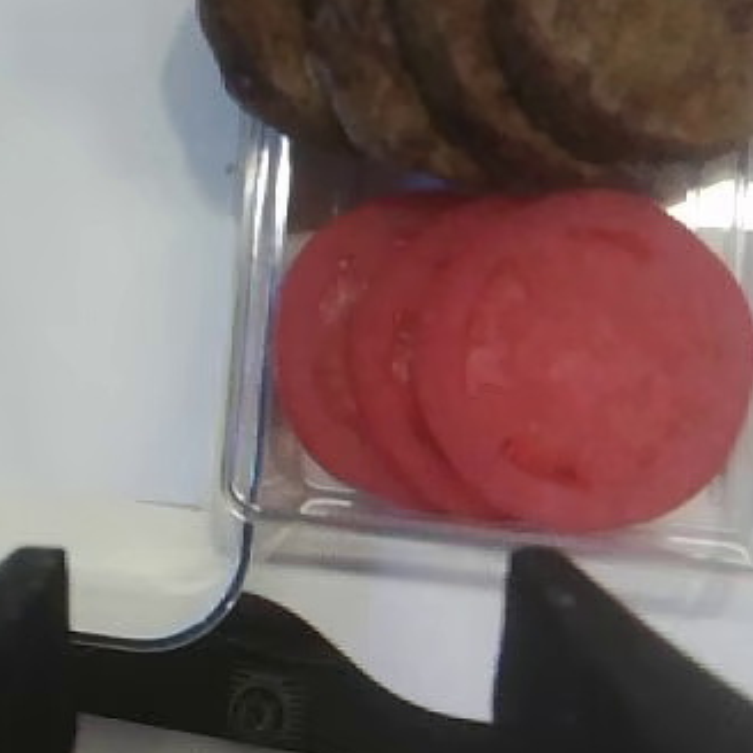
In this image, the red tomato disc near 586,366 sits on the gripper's right.
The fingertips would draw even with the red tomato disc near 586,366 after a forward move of 150 millimetres.
